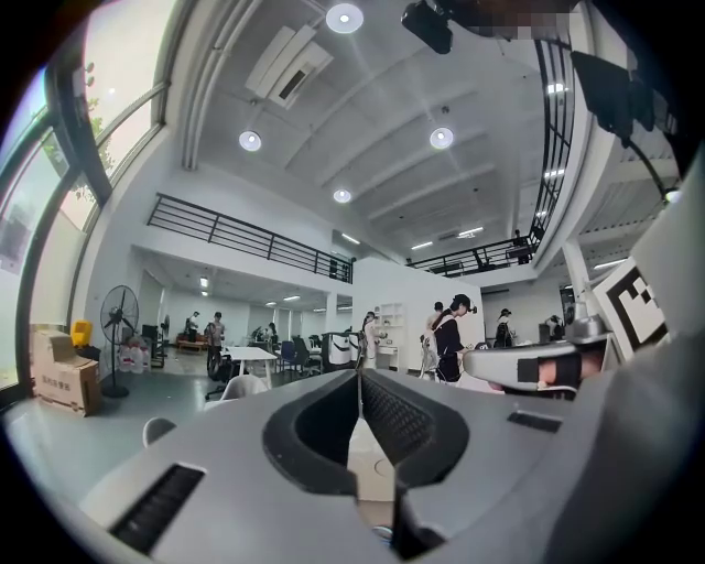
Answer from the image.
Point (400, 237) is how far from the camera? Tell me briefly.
Point (400, 237) sits 764.3 cm from the camera.

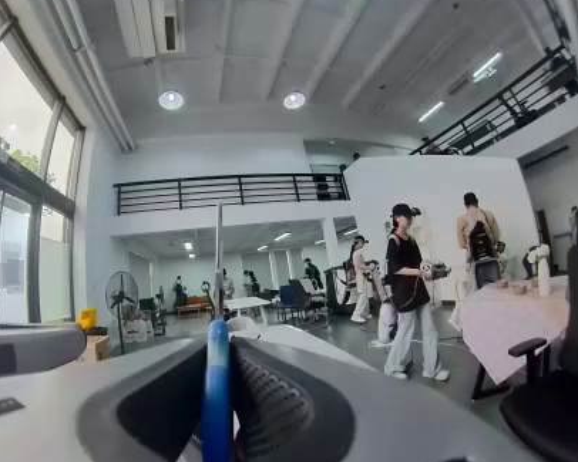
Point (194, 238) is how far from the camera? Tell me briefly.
Point (194, 238) sits 518.5 cm from the camera.

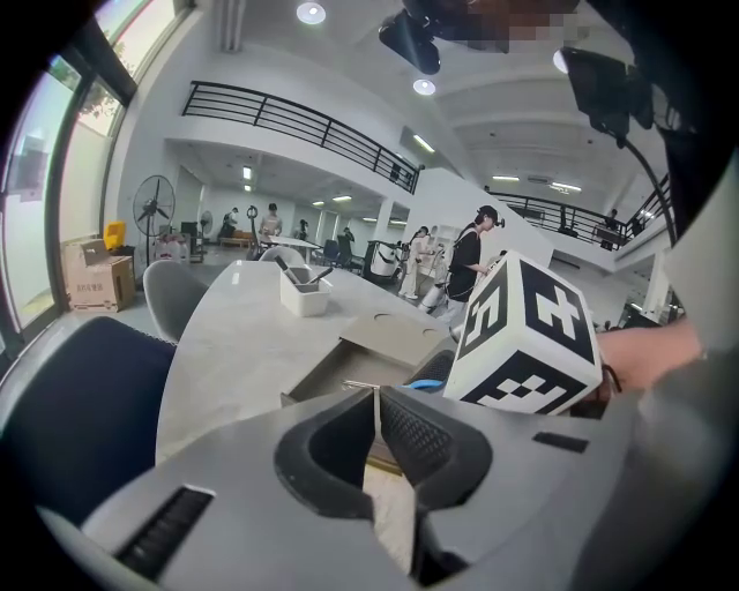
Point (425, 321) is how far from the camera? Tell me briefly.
Point (425, 321) sits 54.8 cm from the camera.

